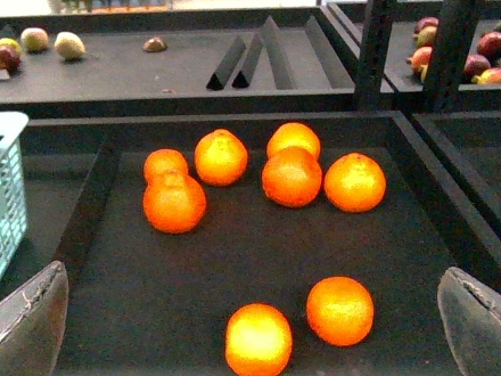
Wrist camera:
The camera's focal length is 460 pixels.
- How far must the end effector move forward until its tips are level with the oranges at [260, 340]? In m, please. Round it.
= 0.26
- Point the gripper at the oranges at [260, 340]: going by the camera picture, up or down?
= down
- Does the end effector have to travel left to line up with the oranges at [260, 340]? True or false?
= False
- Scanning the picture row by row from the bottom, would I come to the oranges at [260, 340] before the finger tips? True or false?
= True
